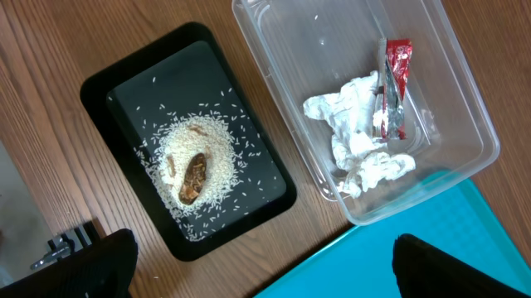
- relative position of the black tray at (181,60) wrt fingertips in gripper coords
I need it in inches.
- 4.6 inches to the left, then 0.8 inches up, then 12.3 inches forward.
